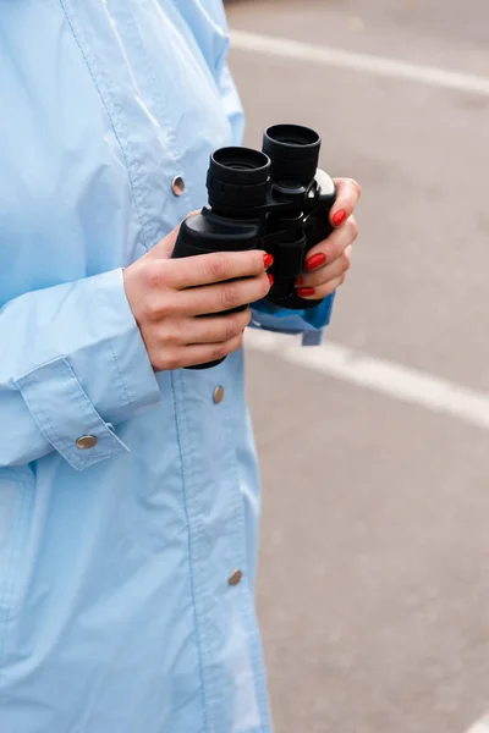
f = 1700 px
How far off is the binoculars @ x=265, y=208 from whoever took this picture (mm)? 1204mm
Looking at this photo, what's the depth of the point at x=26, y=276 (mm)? 1165mm
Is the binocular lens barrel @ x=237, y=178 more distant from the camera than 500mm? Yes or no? yes
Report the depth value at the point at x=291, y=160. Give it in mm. 1248mm
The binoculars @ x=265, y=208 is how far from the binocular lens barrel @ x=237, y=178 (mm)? 57mm
